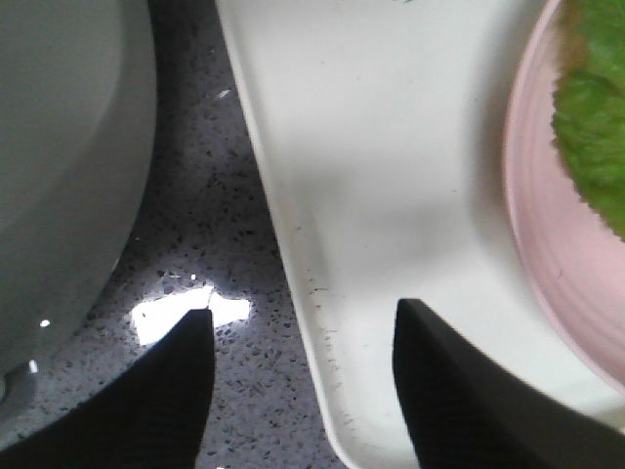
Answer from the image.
(1) Quick one: depth of the surface at (31,239), in cm?
Solution: 17.9 centimetres
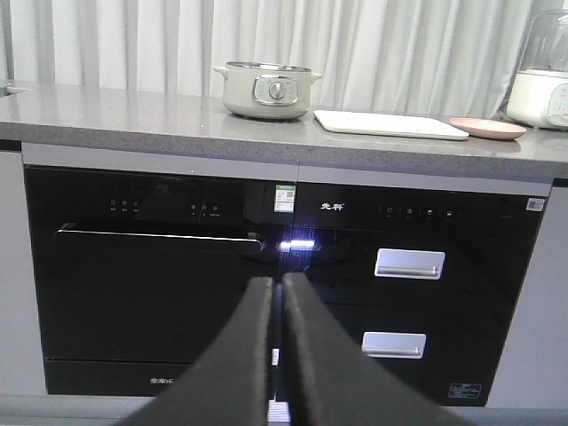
(2) Quick one: depth of the surface at (142,54), in cm?
Solution: 149.6 centimetres
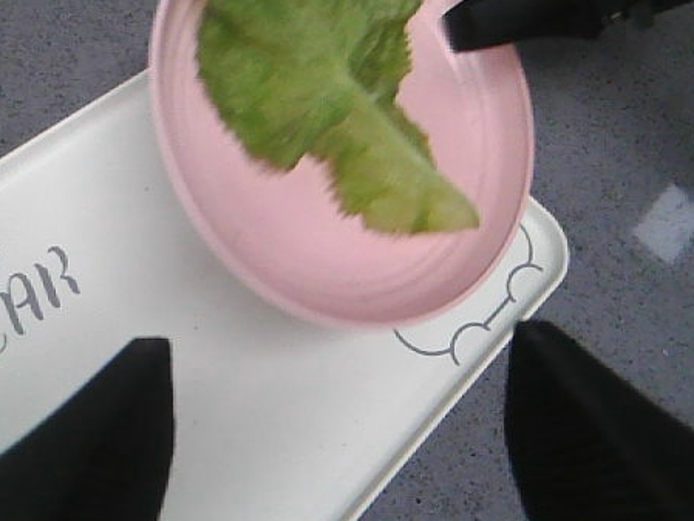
(3) Quick one: depth of the surface at (507,501), in cm?
Solution: 42.5 centimetres
